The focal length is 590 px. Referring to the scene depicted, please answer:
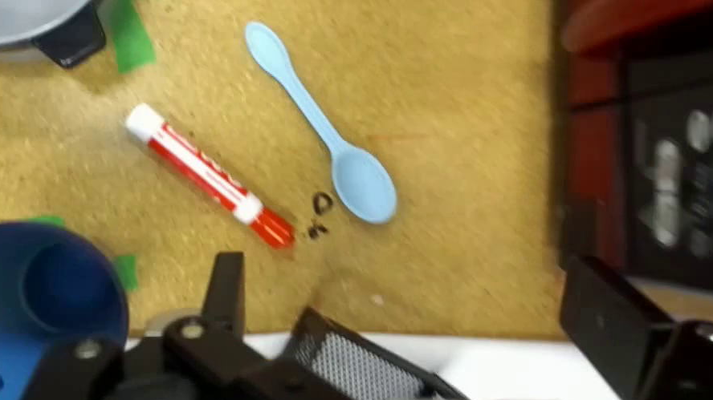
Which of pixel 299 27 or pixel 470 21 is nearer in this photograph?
pixel 299 27

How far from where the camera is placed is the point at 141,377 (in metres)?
0.106

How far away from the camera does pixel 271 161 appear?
1.185 feet

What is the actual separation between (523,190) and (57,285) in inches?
11.89

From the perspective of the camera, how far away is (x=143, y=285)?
0.342 metres

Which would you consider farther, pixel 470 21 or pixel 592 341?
pixel 470 21

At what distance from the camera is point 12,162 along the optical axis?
319mm

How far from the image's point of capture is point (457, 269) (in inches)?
15.68

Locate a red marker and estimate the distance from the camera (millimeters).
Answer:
[209, 179], 342 millimeters

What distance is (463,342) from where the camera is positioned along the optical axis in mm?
398

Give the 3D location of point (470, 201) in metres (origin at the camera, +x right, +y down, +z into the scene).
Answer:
(0.074, 0.001, 0.399)

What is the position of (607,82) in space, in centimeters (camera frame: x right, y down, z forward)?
(14.0, -6.6, 34.7)

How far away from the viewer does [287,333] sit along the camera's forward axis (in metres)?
0.366

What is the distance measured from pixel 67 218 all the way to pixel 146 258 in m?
0.051

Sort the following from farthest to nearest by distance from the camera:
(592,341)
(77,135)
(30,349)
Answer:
1. (77,135)
2. (30,349)
3. (592,341)

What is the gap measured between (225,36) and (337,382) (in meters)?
0.212

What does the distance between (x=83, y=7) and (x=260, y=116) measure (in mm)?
122

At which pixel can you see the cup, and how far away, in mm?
(13, 311), 305 mm

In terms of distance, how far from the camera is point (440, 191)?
39.3cm
